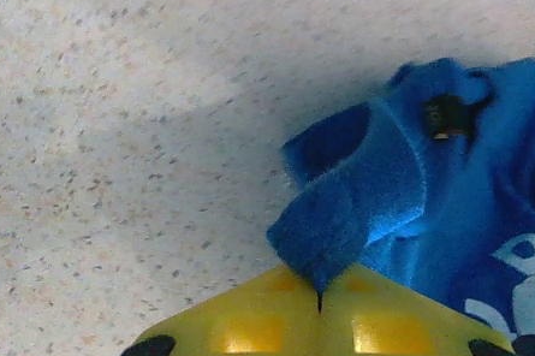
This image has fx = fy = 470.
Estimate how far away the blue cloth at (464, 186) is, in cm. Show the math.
Physical span ≈ 12.1 cm
Endpoints: (416, 65), (491, 254)
Span in pixels = √((491 - 416)² + (254 - 65)²) = 203 px
Depth = focal length · physical span / span in pixels = 470 · 12.1 / 203 = 28.0 cm
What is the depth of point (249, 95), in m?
0.24
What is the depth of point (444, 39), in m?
0.32
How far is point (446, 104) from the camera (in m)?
0.27
